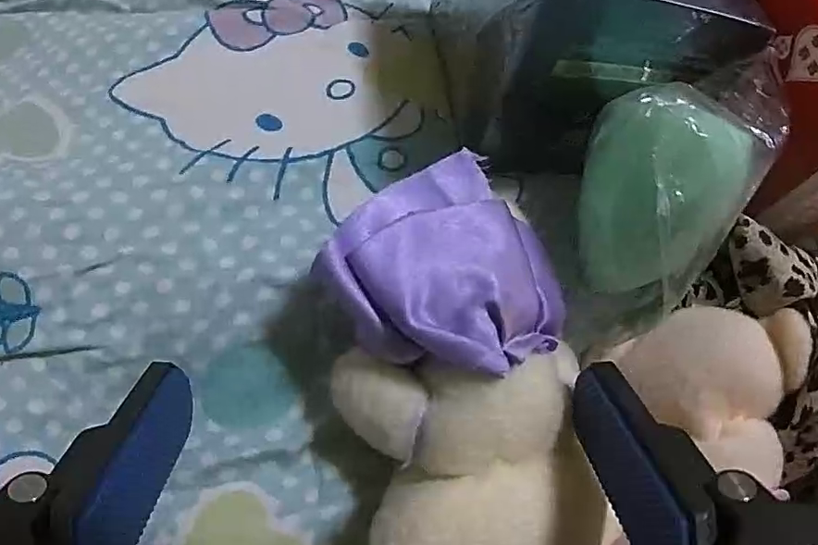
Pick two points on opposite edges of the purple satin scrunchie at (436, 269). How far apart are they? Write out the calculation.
Physical span ≈ 4.2 cm
Edges: (383, 189), (501, 375)
Span in pixels = sqrt((501 - 383)^2 + (375 - 189)^2) = 220 px
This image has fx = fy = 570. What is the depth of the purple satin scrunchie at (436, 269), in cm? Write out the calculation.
Depth = focal length * physical span / span in pixels = 570 * 4.2 / 220 = 10.9 cm
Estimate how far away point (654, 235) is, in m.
0.119
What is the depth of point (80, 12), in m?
0.148
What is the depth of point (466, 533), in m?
0.087
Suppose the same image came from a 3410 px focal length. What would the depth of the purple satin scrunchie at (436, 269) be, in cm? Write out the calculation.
Depth = focal length * physical span / span in pixels = 3410 * 4.2 / 220 = 65.1 cm
